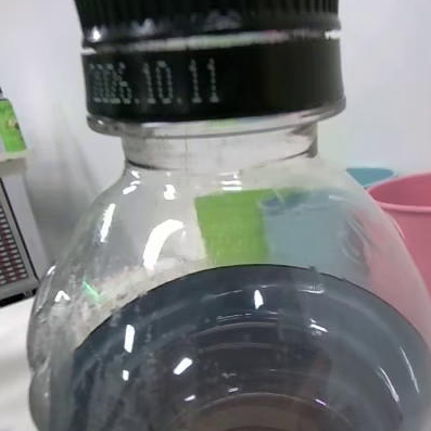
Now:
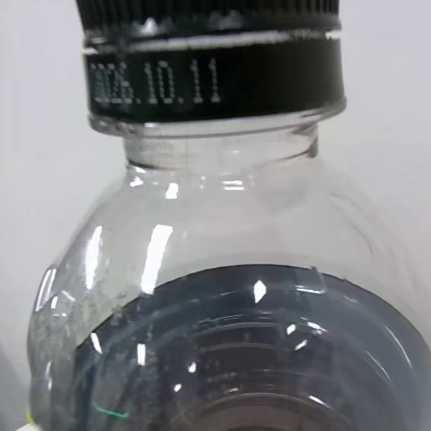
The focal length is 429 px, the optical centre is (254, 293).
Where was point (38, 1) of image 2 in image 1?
out of view
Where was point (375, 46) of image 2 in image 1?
out of view
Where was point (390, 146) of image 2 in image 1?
out of view
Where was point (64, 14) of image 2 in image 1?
out of view
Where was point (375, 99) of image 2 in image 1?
out of view
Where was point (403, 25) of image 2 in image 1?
out of view
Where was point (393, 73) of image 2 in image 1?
out of view
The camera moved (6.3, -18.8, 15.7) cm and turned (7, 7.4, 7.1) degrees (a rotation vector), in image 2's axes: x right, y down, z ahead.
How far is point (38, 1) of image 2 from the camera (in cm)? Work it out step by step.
Match in image 1: out of view, so can't triangulate
Depth: about 42.3 cm
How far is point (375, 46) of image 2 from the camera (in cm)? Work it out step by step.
Match in image 1: out of view, so can't triangulate
Depth: about 23.1 cm
